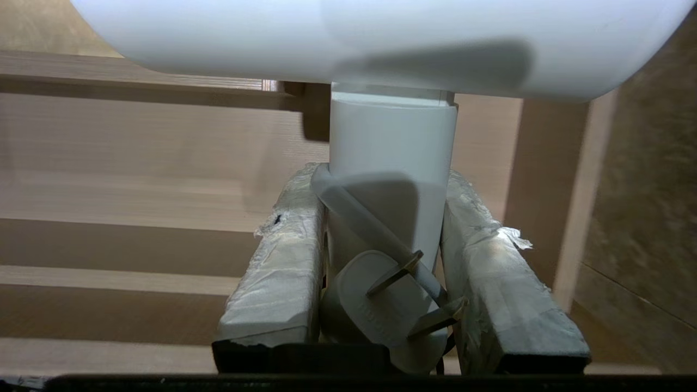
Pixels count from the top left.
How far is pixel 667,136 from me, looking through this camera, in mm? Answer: 330 mm
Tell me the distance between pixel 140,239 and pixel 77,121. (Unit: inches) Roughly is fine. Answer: 6 in
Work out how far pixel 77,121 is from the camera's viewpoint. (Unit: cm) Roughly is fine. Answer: 40 cm
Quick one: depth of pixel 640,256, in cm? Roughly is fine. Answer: 35 cm
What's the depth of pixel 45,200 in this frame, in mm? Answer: 421 mm
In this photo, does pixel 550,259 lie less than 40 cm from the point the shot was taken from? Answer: Yep
